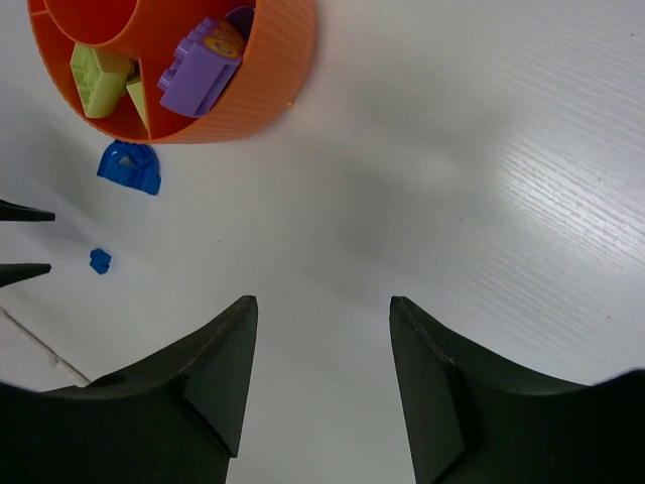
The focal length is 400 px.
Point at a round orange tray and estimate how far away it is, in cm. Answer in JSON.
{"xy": [142, 30], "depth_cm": 18.2}
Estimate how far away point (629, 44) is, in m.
0.21
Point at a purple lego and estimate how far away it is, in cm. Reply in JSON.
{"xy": [209, 54], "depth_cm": 16.2}
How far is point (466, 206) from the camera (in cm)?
25.5
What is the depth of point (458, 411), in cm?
7.2
